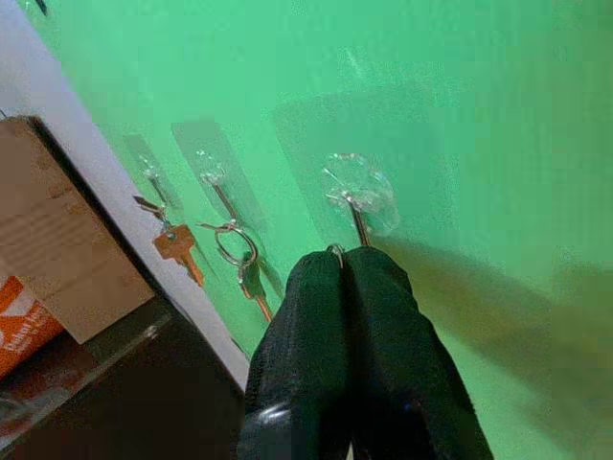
> Which is at a greater distance from the camera, the point at 186,256 or the point at 528,259? Reply in plain English.
The point at 186,256, I'd say.
> How far away does the point at 510,380 sit from the point where this was shot? [centimetres] Reply in plain English.
10.0 cm.
> Distance from camera: which is greater, the point at 497,273 or the point at 309,187? Reply in plain English.
Looks like the point at 309,187.
> Quick sanity check: the point at 506,194 more than 3.8 cm out from the camera?
yes
> I want to know how far the point at 318,261 is from the camera. [centimetres] Reply in plain English.
It's about 9.5 cm away.
